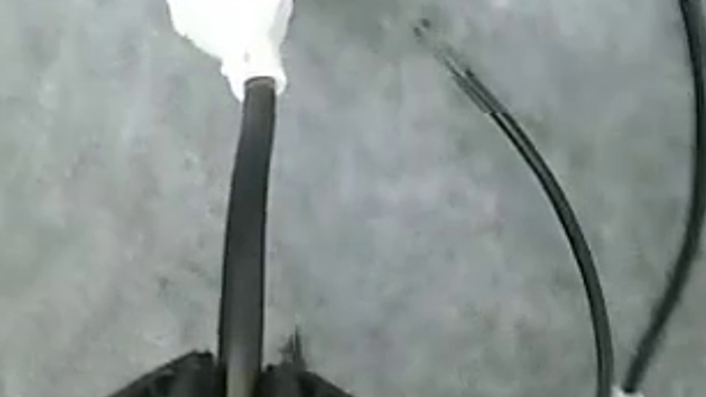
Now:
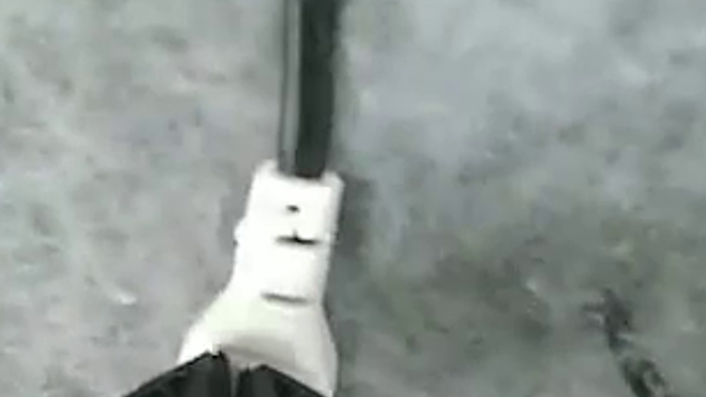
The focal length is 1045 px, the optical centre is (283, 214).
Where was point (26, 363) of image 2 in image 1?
[122, 100]
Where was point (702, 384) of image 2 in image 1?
[492, 34]
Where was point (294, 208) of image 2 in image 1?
out of view
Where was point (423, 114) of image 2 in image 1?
out of view
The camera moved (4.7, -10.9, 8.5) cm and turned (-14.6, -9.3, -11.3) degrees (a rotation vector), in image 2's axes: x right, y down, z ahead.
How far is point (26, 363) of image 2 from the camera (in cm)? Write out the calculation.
In image 1: (122, 100)
Lens distortion: small
Without the rotation = (122, 100) rotated by (14.6, 9.3, 11.3) degrees = (342, -194)
Parallax in y = -194 − 363 = -557 px
Pixels from centre = -194 − 214 = -408 px
Depth = (focal length × move down − pixels from centre × move ahead) ÷ parallax = (1045 × (-10.9) − (-408) × 8.5) ÷ (-557) = (-11390.5 − (-3468)) ÷ (-557) = -7922.5 ÷ (-557) = 14.2 cm
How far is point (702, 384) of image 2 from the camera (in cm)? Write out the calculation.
In image 1: (492, 34)
Lens distortion: small
Without the rotation = (492, 34) rotated by (14.6, 9.3, 11.3) degrees = (765, -205)
Parallax in y = -205 − 384 = -589 px
Pixels from centre = -205 − 214 = -419 px
Depth = (focal length × move down − pixels from centre × move ahead) ÷ parallax = (1045 × (-10.9) − (-419) × 8.5) ÷ (-589) = (-11390.5 − (-3561.5)) ÷ (-589) = -7829 ÷ (-589) = 13.3 cm
